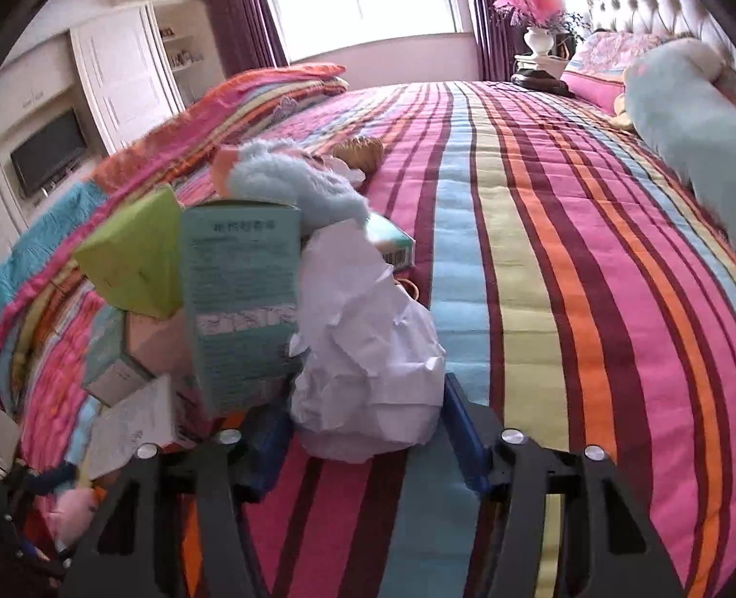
Prompt: how far away is the light blue plush seen at (289, 181) from the camera in this shot
Response: 122 millimetres

Prompt: checking depth order, point (283, 115) or point (240, 91) nearer the camera?
Response: Point (240, 91)

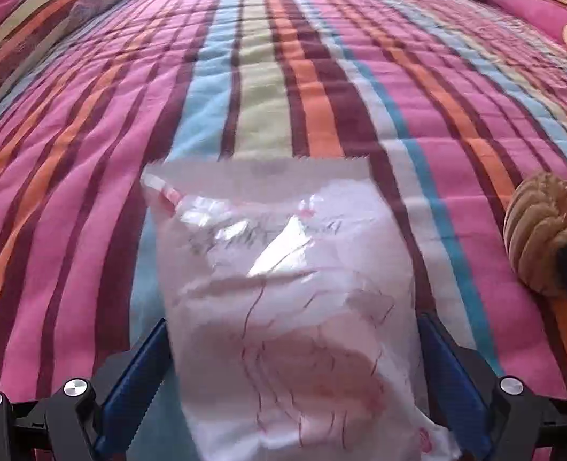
Prompt: how far away is the crumpled white plastic wrapper seen at (287, 326) from the camera in this shot
Response: 79 millimetres

Prompt: checking depth order, point (148, 295) or point (271, 126) nearer the camera?
Response: Point (148, 295)

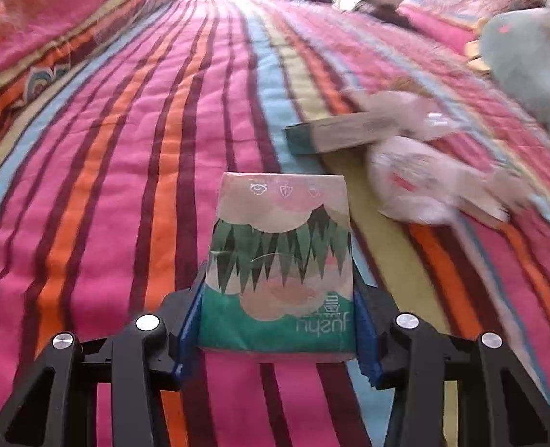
Prompt: how far away is the long cardboard box seen at (335, 131) from the camera in this shot
Response: 201 millimetres

Prompt: checking depth order, point (207, 238) or point (88, 158) nearer the camera?
Response: Point (207, 238)

